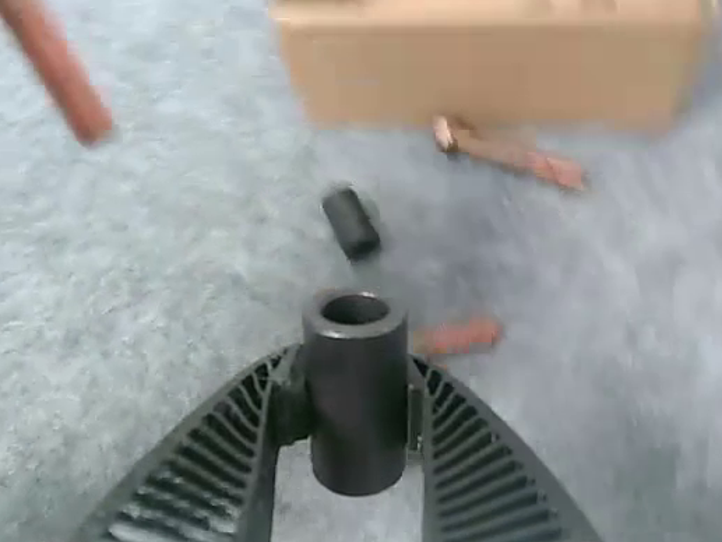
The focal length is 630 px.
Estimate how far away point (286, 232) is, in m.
0.31
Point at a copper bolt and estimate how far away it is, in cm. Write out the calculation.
Pixel: (453, 134)
Endpoints: (432, 130), (582, 180)
Apparent span = √((582 − 432)² + (180 − 130)²) = 158 px
Real span ≈ 7.5 cm
Depth = focal length × real span / apparent span = 630 × 7.5 / 158 = 29.9 cm
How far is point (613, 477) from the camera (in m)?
0.23
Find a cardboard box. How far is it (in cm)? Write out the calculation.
Pixel: (409, 25)
Endpoints: (278, 28), (710, 28)
Apparent span = 710 − 278 = 432 px
Real span ≈ 18.5 cm
Depth = focal length × real span / apparent span = 630 × 18.5 / 432 = 27.0 cm
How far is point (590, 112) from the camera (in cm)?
30.1
